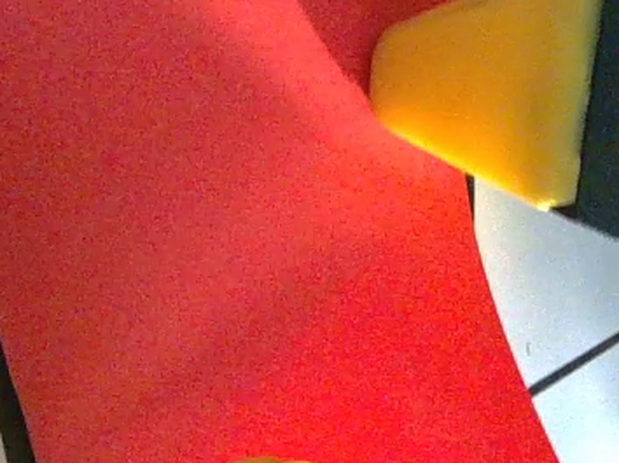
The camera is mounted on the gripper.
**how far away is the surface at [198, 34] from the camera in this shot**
The estimated depth of the surface at [198, 34] from the camera is 4.0 inches.

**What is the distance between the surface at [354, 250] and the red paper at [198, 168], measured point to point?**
A string stretched from the surface at [354, 250] to the red paper at [198, 168] would measure 1.4 inches.

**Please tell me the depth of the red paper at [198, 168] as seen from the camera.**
The distance from the camera to the red paper at [198, 168] comes out to 4.2 inches.

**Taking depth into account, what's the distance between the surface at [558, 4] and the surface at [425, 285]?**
The vector from the surface at [558, 4] to the surface at [425, 285] has a length of 2.4 inches.

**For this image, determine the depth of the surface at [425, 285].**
Along the camera's viewing axis, the surface at [425, 285] is 5.6 inches out.

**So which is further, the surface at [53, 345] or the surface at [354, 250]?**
As for the surface at [53, 345] and the surface at [354, 250], the farther away is the surface at [354, 250].

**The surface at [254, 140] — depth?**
Looking through the camera, the surface at [254, 140] is about 4.4 inches away.

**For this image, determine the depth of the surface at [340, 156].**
The camera depth at the surface at [340, 156] is 4.9 inches.

